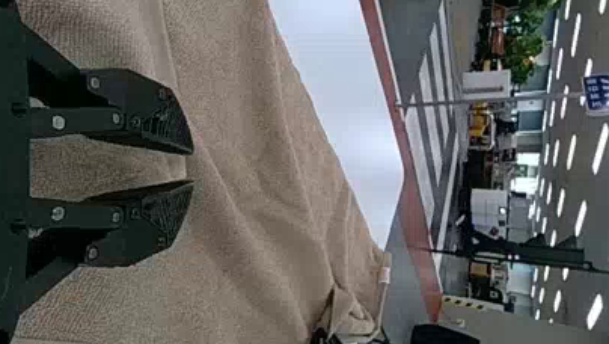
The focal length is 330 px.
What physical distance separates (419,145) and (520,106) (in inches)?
307.85

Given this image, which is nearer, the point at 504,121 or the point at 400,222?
the point at 400,222

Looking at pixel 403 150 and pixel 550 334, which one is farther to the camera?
pixel 550 334

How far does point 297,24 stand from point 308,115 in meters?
0.11

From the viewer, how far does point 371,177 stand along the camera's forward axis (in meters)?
0.59

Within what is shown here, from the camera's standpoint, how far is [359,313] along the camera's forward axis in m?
0.44

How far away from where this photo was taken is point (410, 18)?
3.88m

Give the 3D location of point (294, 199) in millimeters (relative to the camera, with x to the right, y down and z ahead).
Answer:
(-10, 29, 336)

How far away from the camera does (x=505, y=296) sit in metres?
7.88

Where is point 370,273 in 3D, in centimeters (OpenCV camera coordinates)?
(11.0, 17.1, 55.2)

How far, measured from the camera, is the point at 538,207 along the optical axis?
889.5 centimetres

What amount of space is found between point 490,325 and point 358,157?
6.11 m

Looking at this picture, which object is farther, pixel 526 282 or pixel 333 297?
pixel 526 282

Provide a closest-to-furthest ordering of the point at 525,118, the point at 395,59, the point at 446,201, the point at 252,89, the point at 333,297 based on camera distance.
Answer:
the point at 252,89 → the point at 333,297 → the point at 395,59 → the point at 446,201 → the point at 525,118

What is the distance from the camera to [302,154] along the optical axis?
38.5 cm

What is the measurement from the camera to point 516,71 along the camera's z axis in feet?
28.55

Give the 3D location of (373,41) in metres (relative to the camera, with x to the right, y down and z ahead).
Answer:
(0.604, -1.151, 2.857)

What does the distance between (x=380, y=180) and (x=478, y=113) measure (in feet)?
28.05

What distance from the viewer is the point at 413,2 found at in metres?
3.95

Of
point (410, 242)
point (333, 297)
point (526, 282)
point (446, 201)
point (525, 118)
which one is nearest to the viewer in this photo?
point (333, 297)

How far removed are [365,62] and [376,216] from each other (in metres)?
0.28

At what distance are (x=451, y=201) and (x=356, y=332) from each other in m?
7.00

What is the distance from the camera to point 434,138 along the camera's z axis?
520.8 cm
